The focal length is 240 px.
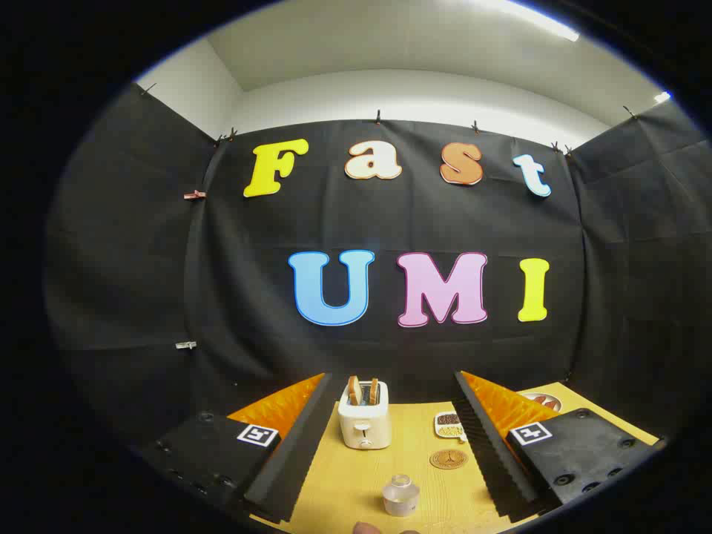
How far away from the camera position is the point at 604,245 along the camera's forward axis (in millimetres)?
694

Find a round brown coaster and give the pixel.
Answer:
(448, 458)

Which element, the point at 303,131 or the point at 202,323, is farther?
the point at 303,131

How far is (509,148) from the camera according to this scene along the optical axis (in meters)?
0.912

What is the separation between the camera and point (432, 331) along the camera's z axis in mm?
807

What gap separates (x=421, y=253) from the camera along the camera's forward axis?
844 millimetres

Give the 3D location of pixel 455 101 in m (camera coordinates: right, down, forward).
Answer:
(0.503, -1.115, 1.004)

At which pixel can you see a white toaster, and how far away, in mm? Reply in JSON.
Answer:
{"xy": [365, 423], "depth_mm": 454}

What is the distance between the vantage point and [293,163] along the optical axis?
0.934 metres

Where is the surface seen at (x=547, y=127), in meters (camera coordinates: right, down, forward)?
(1.190, -1.116, 0.958)

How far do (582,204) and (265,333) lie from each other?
1.660 meters

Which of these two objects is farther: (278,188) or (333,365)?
(278,188)

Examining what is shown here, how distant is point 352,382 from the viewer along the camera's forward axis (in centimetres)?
57.1

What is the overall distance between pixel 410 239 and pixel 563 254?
2.461 ft

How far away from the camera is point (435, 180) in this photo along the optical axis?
0.895 metres

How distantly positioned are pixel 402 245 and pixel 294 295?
0.442 metres

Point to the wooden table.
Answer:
(347, 475)

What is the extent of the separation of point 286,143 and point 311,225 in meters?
0.502

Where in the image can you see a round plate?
[547, 402]

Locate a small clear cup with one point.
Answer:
[400,495]

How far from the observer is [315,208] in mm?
897
